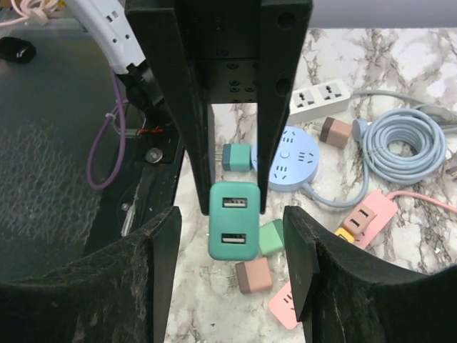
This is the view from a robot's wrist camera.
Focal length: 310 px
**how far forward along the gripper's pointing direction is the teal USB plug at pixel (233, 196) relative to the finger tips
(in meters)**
0.011 m

